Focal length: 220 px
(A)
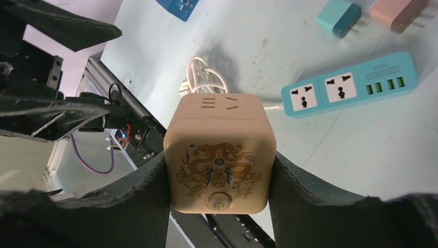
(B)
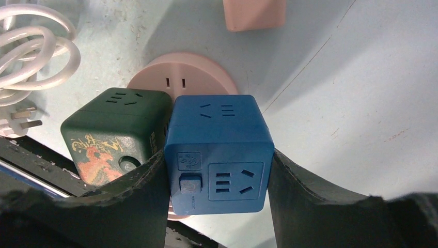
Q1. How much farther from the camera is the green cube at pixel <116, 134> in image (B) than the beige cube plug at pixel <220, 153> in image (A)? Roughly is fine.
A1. 0.02 meters

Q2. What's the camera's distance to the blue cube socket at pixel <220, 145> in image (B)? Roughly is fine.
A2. 0.11 meters

